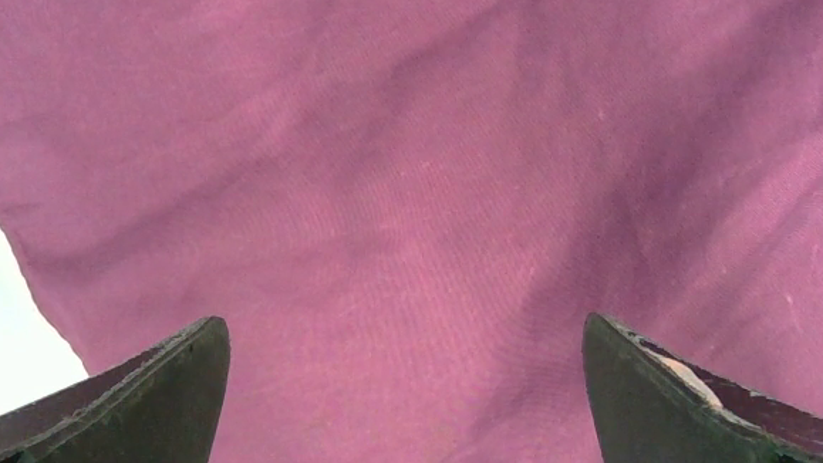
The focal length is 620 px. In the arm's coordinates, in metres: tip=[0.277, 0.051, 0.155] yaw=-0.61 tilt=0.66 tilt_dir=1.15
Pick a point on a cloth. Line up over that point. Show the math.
Cloth: at (394, 135)
Going straight down, the gripper lands at: (450, 220)
Gap right in the picture ≈ -0.026 m
Gap up in the picture ≈ 0.039 m
Picture right, in the arm's axes = (cos(yaw), sin(yaw)) = (cos(-0.61), sin(-0.61)) = (0.820, -0.573)
Picture up, in the arm's axes = (-sin(yaw), cos(yaw)) = (0.573, 0.820)
Move = gap right × picture right + gap up × picture up = -0.026 × (0.820, -0.573) + 0.039 × (0.573, 0.820) = (0.001, 0.047) m
Target = tip + move = (0.277, 0.051) + (0.001, 0.047) = (0.278, 0.098) m
Length of the move = √(0.001² + 0.047²) = 0.047 m
Lined up before the move (within 0.02 m)? 0.047 ≥ 0.02, so no
